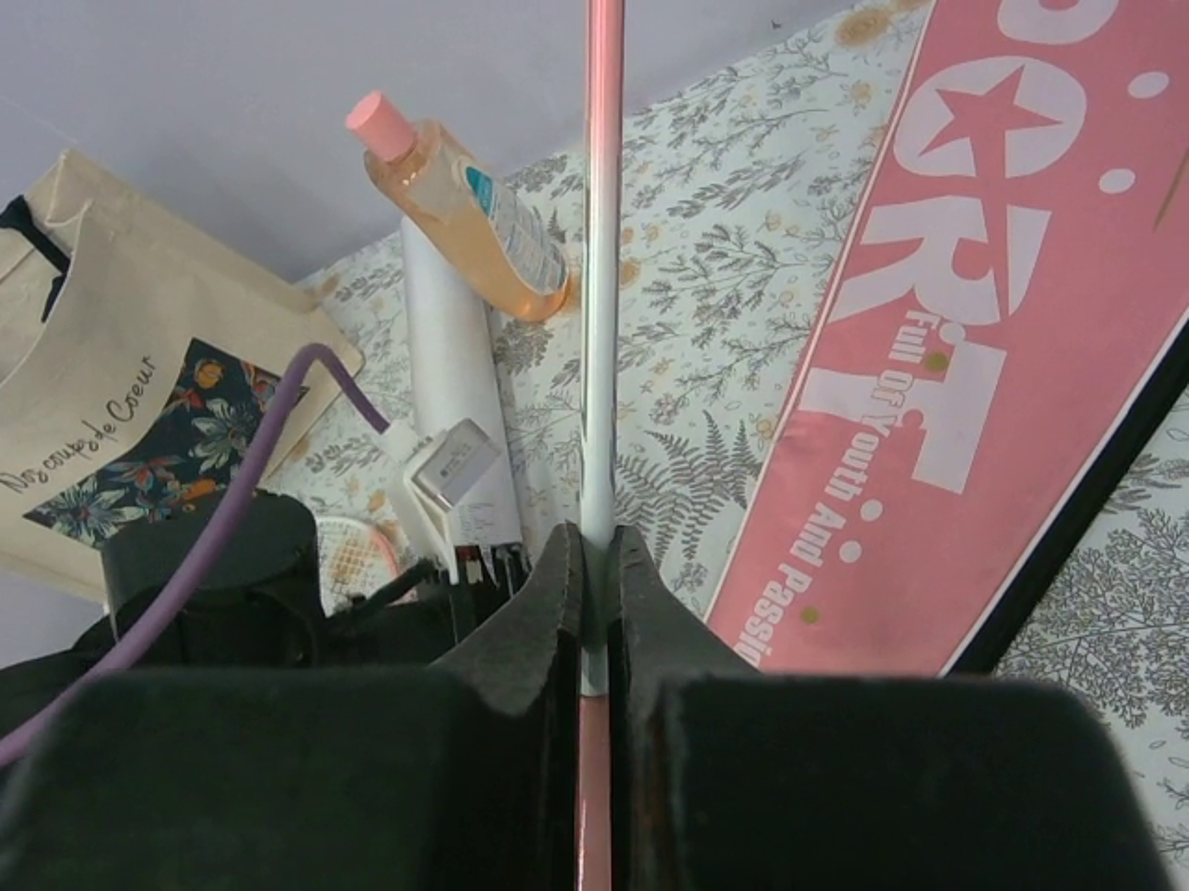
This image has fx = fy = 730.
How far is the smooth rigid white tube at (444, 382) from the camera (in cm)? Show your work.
Physical size ~ 6.2 cm
Edge pixels: (412, 388), (495, 374)
Size in pixels = sqrt((495 - 412)**2 + (388 - 374)**2) = 84 px
Distance = focal length * physical size / size in pixels = 730 * 6.2 / 84 = 53.9 cm
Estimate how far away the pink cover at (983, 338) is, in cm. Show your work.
Physical size ~ 16.9 cm
Edge pixels: (832, 282), (1135, 395)
Size in pixels = sqrt((1135 - 832)**2 + (395 - 282)**2) = 323 px
Distance = focal length * physical size / size in pixels = 730 * 16.9 / 323 = 38.2 cm
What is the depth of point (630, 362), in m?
0.525
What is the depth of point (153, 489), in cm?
61.5
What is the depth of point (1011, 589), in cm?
33.0
